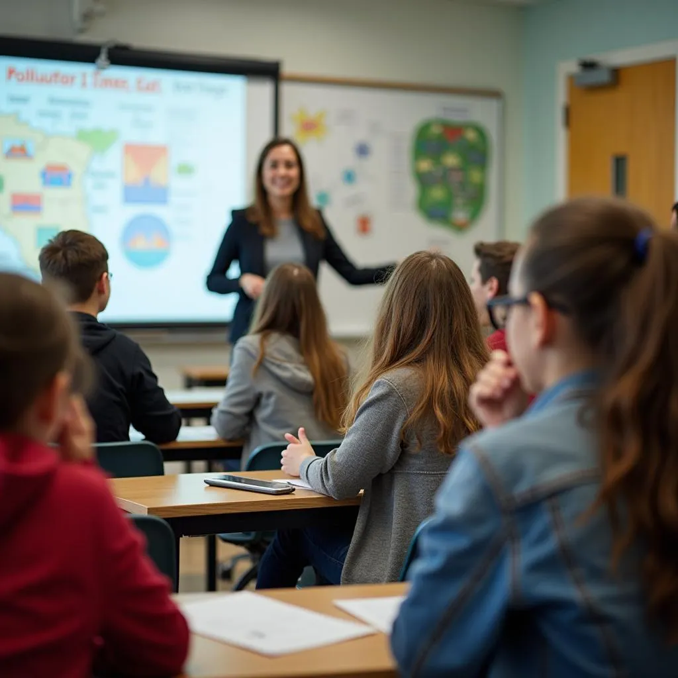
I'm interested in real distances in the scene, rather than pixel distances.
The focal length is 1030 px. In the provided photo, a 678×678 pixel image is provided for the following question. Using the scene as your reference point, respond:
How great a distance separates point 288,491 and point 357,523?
18cm

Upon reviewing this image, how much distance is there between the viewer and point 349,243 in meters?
6.00

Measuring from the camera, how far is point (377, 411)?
7.41 ft

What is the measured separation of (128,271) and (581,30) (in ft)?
9.57

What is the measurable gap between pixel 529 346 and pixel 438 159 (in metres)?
5.07

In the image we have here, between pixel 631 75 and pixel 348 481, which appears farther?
pixel 631 75

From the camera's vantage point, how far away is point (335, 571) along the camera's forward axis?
8.38 feet

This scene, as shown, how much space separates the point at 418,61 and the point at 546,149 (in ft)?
3.10

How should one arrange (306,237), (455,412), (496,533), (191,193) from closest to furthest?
(496,533)
(455,412)
(306,237)
(191,193)

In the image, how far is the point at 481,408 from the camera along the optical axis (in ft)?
4.70

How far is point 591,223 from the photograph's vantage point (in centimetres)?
119

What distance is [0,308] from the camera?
1108mm

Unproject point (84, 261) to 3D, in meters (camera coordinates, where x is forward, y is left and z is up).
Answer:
(2.95, 0.73, 0.22)

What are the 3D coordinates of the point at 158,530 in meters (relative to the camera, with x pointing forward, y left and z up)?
(1.66, 0.29, -0.31)

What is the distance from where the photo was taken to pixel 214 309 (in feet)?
18.4

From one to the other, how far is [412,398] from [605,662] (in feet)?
3.84

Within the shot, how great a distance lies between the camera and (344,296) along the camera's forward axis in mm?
5973

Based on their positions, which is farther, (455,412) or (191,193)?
(191,193)

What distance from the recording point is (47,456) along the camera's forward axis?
3.77ft

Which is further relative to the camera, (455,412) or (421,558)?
(455,412)

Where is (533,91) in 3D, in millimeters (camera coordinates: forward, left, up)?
(6371, -1200, 1522)

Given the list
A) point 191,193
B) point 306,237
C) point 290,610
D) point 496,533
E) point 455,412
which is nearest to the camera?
point 496,533

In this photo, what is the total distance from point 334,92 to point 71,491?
16.3ft
